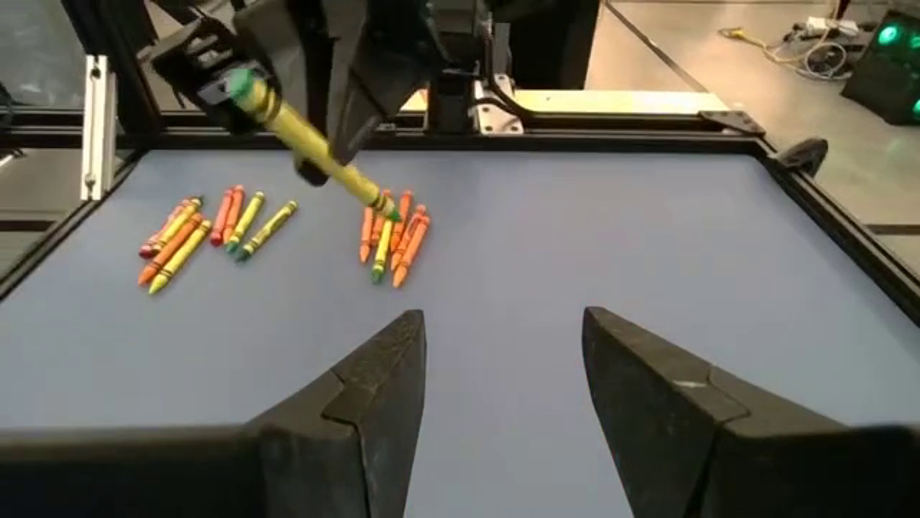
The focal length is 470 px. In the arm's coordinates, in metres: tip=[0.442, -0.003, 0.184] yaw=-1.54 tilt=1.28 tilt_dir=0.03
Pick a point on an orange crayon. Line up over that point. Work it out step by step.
Orange crayon: pixel (161, 259)
Spot straight below the gripper: below the picture
Error right in the picture ~ -0.261 m
Error up in the picture ~ 0.233 m
Picture right, in the arm's axes = (cos(yaw), sin(yaw)) = (cos(-1.54), sin(-1.54)) = (0.031, -1.000)
Picture up, in the arm's axes = (-sin(yaw), cos(yaw)) = (1.000, 0.031)
Move = error right * picture right + error up * picture up = -0.261 * (0.031, -1.000) + 0.233 * (1.000, 0.031) = (0.225, 0.268) m
Target = tip + move = (0.442, -0.003) + (0.225, 0.268) = (0.667, 0.265) m
Length of the move = sqrt(0.225**2 + 0.268**2) = 0.350 m
Lined up to begin with (within 0.02 m)? 0.350 >= 0.02, so no
